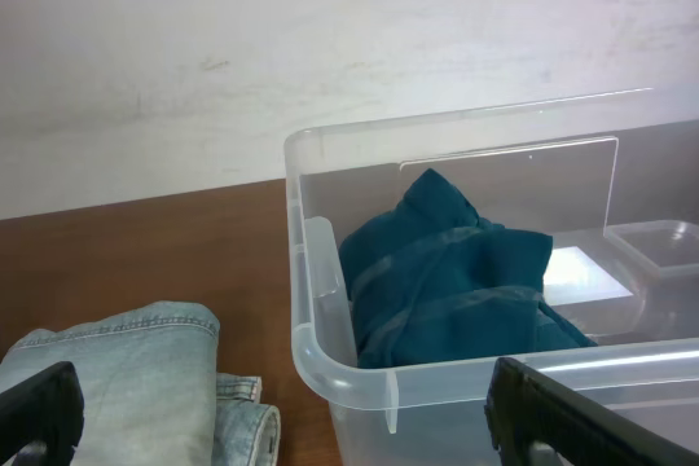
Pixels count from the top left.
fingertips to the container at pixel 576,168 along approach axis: 29.3 centimeters
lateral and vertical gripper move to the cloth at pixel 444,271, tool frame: Right: 10.3 centimeters; down: 7.1 centimeters
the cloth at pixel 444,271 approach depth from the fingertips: 16.8 centimeters
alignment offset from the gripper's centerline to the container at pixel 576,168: Right: 25.9 centimeters; down: 4.0 centimeters
